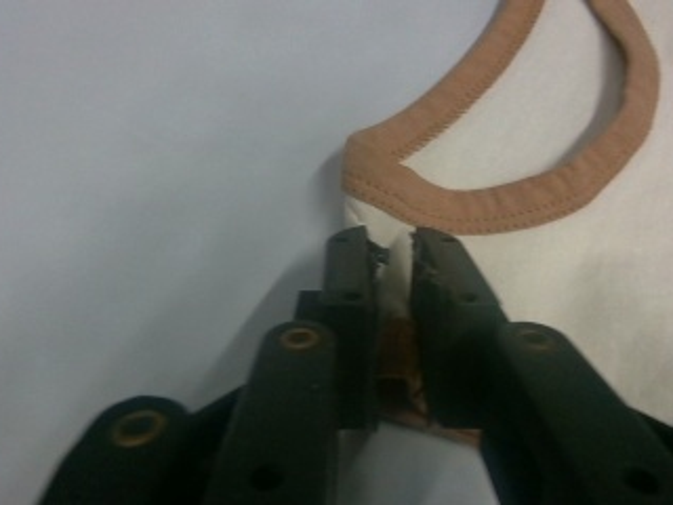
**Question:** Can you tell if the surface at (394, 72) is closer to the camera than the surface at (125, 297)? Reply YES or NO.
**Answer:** NO

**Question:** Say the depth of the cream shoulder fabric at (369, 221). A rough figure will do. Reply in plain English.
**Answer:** The cream shoulder fabric at (369, 221) has a depth from the camera of 0.10 meters.

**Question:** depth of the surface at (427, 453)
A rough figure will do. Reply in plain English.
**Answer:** The surface at (427, 453) has a depth from the camera of 0.10 meters.

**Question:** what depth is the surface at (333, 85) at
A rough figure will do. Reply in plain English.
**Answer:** Seen from the camera, the surface at (333, 85) lies at a depth of 0.13 meters.

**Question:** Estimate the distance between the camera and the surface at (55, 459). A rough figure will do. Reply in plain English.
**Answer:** The surface at (55, 459) has a depth from the camera of 0.10 meters.

